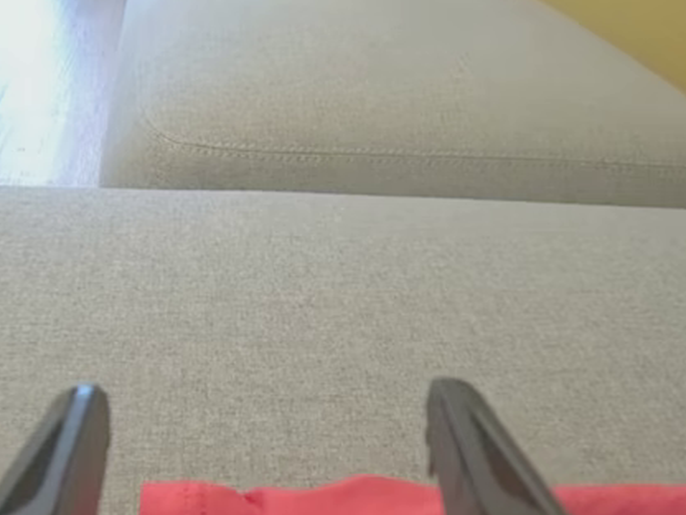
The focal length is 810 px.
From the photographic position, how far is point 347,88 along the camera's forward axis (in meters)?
0.683

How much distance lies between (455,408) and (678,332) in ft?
0.927

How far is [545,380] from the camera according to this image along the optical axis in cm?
30.9

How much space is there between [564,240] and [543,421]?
0.543 feet

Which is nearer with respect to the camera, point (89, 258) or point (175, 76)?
point (89, 258)

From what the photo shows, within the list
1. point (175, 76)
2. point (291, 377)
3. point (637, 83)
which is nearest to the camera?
point (291, 377)

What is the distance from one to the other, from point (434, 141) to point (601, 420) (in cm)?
39.0

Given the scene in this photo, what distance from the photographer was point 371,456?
0.262 meters

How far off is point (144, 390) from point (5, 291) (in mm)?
94

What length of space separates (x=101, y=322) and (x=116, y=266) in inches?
1.88

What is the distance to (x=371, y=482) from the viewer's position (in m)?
0.218

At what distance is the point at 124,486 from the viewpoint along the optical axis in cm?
23.8

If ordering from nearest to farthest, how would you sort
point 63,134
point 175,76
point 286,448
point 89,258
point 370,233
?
point 286,448, point 89,258, point 370,233, point 175,76, point 63,134

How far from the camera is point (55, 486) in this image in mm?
81

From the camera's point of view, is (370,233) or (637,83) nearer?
(370,233)

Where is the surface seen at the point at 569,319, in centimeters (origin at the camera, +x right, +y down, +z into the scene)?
(9.5, 2.7, 35.1)

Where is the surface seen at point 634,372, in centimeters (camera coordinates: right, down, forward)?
(11.2, 4.5, 32.0)

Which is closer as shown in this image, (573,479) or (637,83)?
(573,479)

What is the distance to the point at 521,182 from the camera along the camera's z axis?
0.657 m

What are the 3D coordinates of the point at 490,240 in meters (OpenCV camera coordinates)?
(0.074, -0.008, 0.424)

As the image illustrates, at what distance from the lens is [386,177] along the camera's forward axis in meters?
0.633

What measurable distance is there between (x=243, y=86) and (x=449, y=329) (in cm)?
39.3

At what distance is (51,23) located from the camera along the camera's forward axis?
2.083 metres
